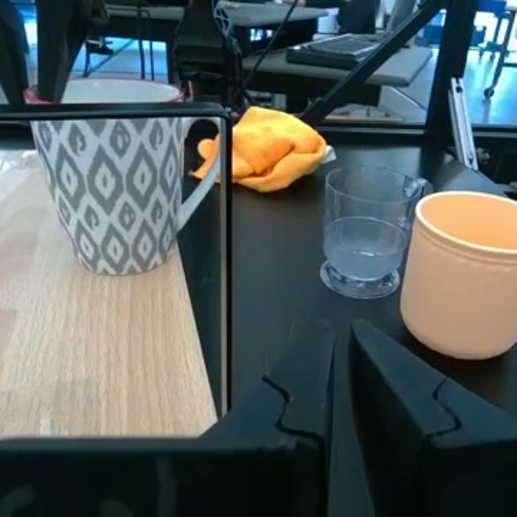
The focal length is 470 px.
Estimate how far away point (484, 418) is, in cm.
6.2
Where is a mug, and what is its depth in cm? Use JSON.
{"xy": [471, 253], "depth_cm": 25.9}
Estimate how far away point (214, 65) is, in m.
0.639
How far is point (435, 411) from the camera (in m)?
0.064
